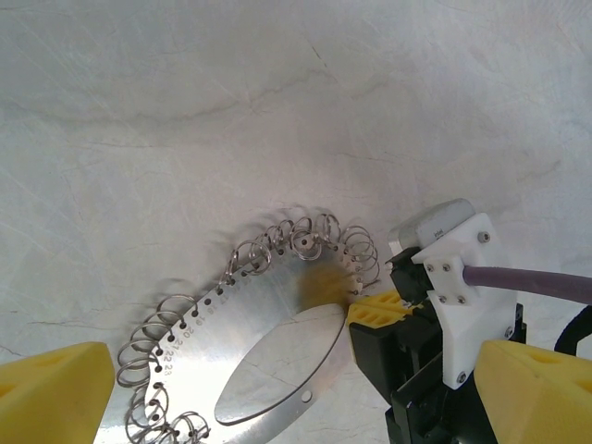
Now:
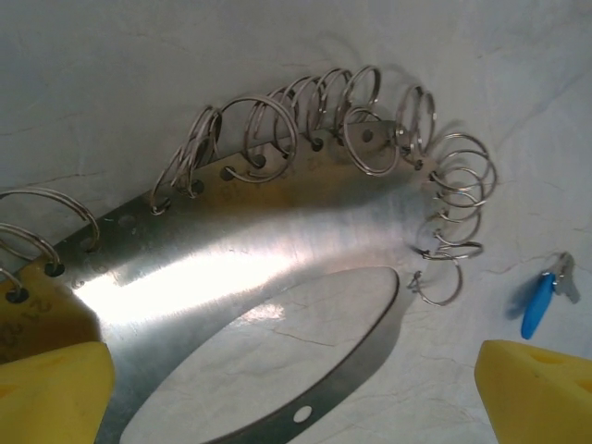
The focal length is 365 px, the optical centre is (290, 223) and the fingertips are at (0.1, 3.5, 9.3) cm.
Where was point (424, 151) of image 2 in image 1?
[337, 240]
